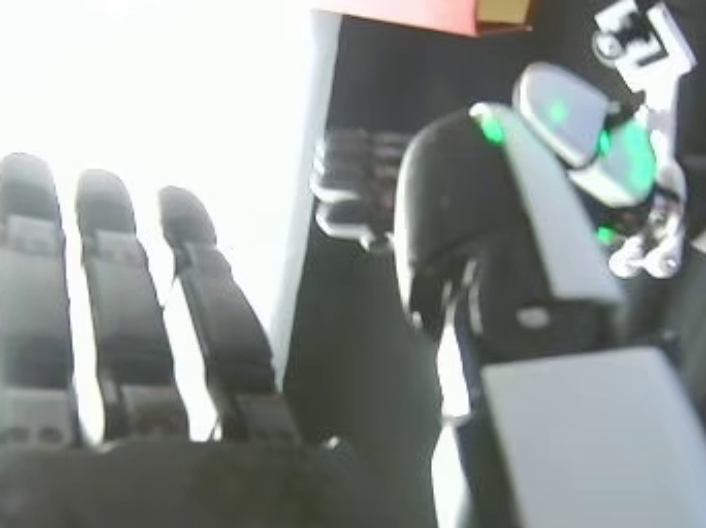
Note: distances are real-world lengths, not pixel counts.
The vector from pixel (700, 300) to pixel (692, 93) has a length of 29.5 centimetres.
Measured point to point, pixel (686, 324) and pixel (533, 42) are 48.7 centimetres apart.
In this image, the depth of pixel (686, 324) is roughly 108.3 centimetres.
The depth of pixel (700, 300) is 106.8 centimetres.
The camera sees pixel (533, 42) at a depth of 114.8 centimetres.
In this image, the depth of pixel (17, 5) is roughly 52.3 centimetres.
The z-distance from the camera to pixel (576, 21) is 112.6 centimetres.
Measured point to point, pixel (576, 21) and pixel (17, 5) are 85.1 centimetres apart.
